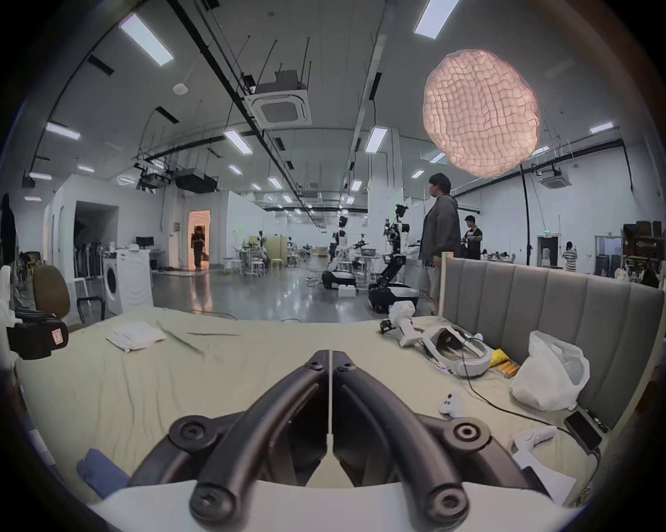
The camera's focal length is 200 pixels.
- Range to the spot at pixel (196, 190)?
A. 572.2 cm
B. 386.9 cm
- A
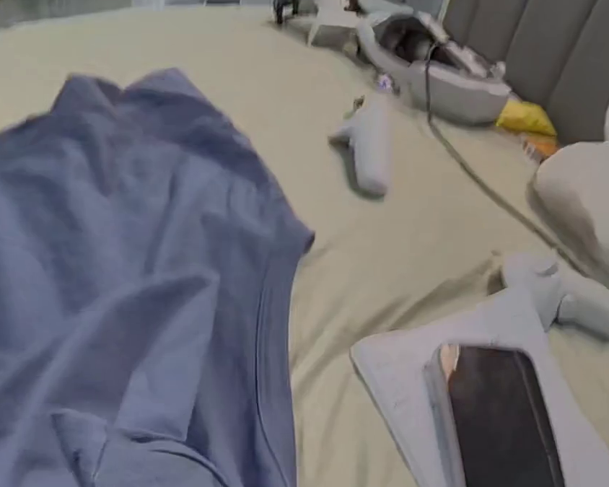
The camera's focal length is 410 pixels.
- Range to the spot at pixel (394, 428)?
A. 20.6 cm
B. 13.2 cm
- A
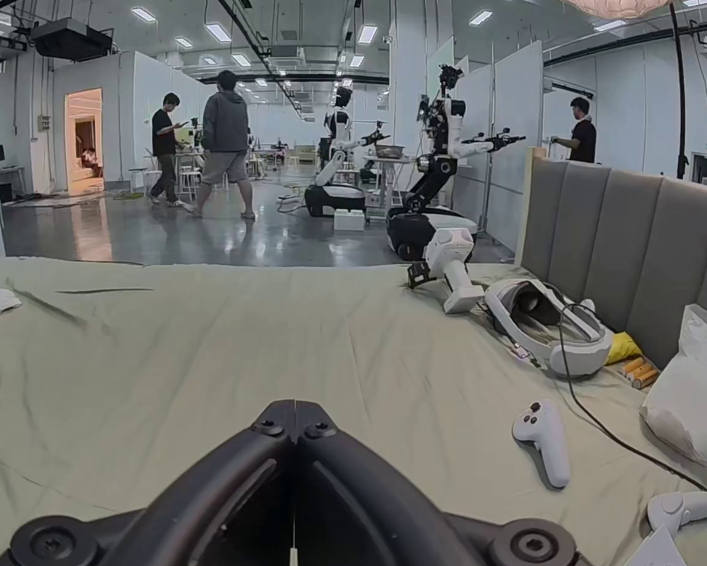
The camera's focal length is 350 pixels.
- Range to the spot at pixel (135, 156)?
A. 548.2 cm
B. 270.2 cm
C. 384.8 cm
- A
